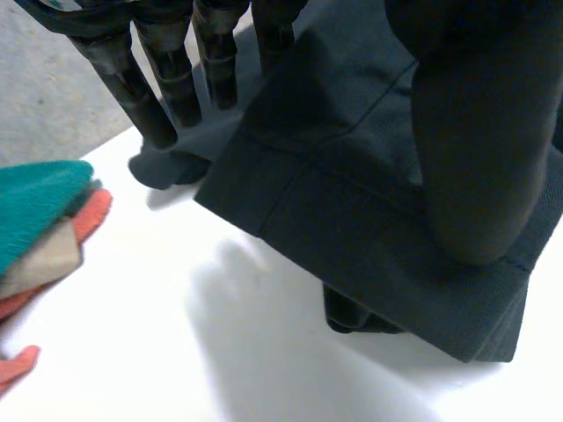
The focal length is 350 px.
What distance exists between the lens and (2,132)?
501 mm

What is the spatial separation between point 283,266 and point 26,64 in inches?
20.40

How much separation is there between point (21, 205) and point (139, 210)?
0.092 metres

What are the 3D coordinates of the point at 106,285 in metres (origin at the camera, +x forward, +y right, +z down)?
(0.260, -0.134, 0.054)

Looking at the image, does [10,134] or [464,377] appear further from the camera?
[10,134]

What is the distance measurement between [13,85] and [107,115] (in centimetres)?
12.8

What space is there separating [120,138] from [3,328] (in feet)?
1.251

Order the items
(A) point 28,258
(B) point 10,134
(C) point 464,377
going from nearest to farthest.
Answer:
(C) point 464,377 < (A) point 28,258 < (B) point 10,134

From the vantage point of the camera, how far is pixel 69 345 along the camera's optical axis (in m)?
0.227

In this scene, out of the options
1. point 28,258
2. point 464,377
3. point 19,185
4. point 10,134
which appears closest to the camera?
point 464,377

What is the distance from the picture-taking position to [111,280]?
0.862 ft

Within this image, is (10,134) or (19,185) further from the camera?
(10,134)

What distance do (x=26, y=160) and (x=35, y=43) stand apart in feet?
0.565

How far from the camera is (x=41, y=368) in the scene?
219 mm

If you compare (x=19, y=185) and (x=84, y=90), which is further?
(x=84, y=90)

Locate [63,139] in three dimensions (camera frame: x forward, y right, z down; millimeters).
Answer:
(553, -353, -121)

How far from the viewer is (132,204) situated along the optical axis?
341 millimetres

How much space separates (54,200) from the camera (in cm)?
30.7

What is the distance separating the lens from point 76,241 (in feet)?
1.002

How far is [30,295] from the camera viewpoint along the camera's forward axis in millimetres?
275

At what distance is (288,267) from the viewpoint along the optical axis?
0.221 metres

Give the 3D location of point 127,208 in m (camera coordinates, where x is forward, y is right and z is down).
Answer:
(0.338, -0.153, -0.005)

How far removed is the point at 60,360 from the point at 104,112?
0.469m
